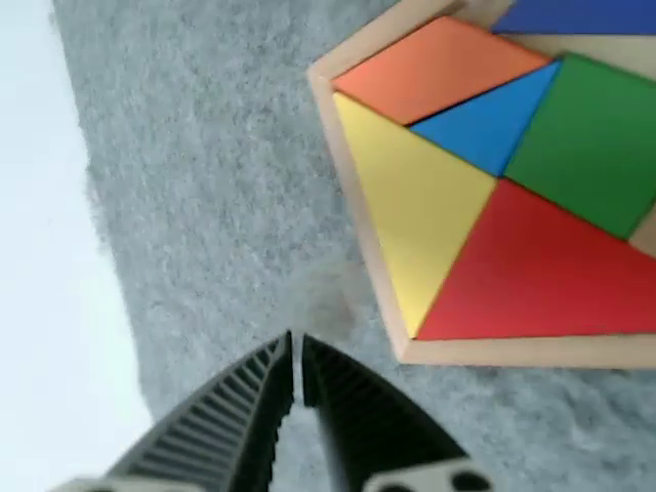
1. Is the spot at pixel (378, 79) more distant from the camera than 31 cm? Yes or no?
No
2. how far away is the spot at pixel (279, 151) from the camera in this shot
A rough figure will do.
Roughly 16 cm
3. Which would the camera see as farther away: the spot at pixel (305, 83) or the spot at pixel (631, 115)?
The spot at pixel (305, 83)
